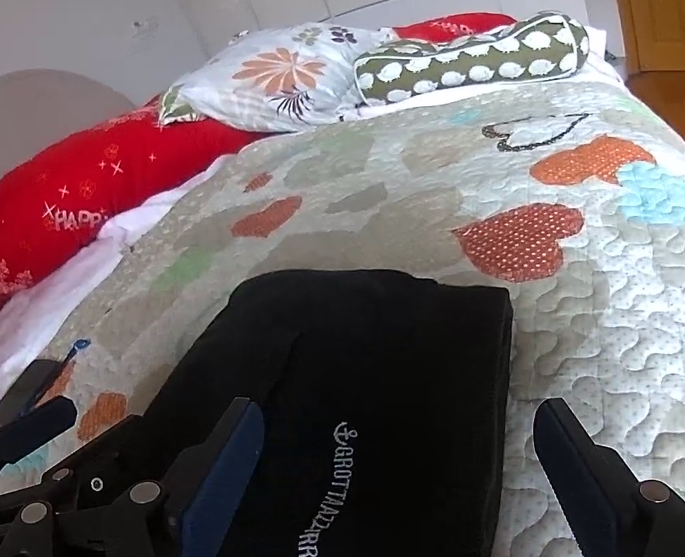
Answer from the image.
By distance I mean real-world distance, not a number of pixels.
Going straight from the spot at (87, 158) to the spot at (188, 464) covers 36 inches.
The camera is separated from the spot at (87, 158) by 30 inches.
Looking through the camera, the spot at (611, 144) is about 13 inches away.
